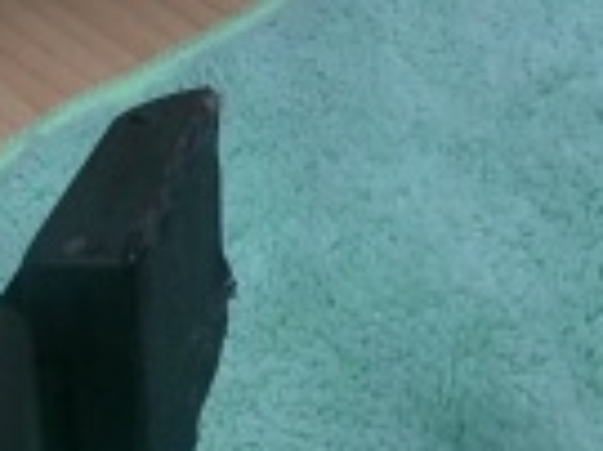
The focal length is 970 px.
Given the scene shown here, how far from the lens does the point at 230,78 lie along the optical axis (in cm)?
20.8

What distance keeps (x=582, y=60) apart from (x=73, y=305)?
5.86 inches

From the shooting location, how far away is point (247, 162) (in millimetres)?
194

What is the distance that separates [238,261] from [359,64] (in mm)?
53

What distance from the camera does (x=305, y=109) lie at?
0.199 m

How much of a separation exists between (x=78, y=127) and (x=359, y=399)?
0.085m

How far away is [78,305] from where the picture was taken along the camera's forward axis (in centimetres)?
7.3

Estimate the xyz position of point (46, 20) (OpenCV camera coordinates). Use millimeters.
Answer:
(-59, -48, 226)

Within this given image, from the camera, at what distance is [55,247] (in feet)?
0.244

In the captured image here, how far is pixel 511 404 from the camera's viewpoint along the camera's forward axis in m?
0.157

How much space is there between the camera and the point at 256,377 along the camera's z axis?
0.166 metres

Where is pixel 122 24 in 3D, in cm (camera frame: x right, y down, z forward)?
(-4.1, -4.6, 22.2)

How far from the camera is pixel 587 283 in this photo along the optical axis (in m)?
0.167

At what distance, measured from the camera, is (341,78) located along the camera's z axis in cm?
20.3

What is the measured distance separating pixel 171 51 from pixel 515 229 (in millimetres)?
87

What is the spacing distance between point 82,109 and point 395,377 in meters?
0.090

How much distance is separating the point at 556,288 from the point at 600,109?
41mm

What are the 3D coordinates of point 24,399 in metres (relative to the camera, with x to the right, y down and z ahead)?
(-0.017, 0.011, 0.064)

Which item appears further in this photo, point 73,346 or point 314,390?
point 314,390
